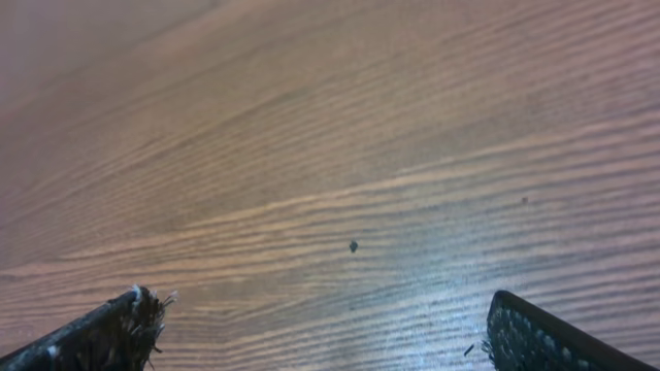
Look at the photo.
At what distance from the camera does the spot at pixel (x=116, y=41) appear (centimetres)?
53.9 cm
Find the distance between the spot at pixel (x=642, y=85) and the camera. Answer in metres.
0.192 m
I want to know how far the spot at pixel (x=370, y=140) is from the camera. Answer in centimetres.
24.5 cm
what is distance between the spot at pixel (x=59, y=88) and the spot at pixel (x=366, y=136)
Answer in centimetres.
58.6 cm
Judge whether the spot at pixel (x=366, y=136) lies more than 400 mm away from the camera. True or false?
False
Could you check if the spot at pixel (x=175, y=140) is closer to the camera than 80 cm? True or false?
True
